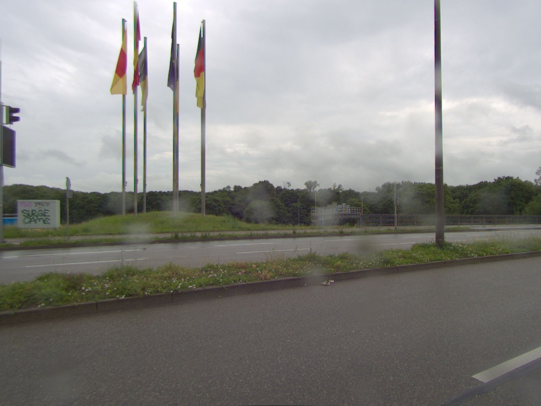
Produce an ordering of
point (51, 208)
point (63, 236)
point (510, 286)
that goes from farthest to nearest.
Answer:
point (51, 208) → point (63, 236) → point (510, 286)

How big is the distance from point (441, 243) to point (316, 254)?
4333mm

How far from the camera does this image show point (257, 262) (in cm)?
672

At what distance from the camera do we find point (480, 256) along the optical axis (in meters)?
9.15

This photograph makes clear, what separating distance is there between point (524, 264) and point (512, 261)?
1.03 ft

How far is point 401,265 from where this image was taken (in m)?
7.55

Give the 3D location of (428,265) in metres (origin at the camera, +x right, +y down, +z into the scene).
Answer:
(3.80, 1.44, 7.91)

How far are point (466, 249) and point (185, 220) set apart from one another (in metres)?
20.2

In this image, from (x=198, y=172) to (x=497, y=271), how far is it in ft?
106

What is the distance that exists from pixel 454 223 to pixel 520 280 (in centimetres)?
2509

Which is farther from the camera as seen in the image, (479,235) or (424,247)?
(479,235)

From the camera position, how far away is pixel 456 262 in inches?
329

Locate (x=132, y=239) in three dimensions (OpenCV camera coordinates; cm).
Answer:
(-682, 172, 1666)

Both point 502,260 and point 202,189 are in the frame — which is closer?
point 502,260

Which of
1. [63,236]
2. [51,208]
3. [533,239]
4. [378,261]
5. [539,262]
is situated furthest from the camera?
[51,208]

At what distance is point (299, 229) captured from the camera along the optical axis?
2155 cm

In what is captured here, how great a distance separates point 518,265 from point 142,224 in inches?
812

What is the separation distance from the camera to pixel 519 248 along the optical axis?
10.2m

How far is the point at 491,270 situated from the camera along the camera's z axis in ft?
24.3

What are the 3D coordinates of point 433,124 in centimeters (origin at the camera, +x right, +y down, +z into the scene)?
(475, -218, 958)

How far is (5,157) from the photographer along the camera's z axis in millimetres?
15518

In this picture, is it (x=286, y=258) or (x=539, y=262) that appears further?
(x=539, y=262)

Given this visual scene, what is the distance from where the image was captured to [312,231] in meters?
21.4
